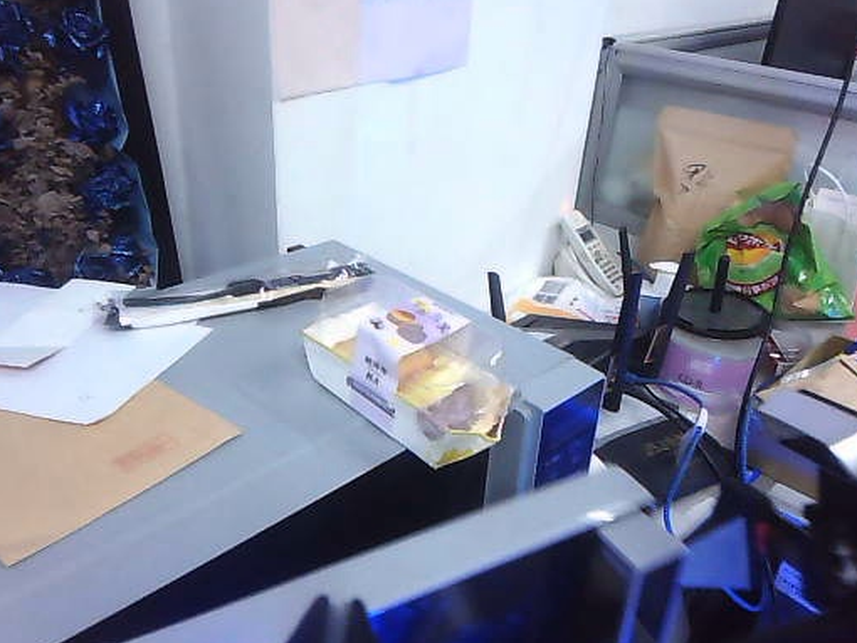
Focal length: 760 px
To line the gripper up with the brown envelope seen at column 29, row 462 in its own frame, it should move 21 cm to the left and 21 cm down.
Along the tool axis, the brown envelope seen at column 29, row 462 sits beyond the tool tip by 27 cm.
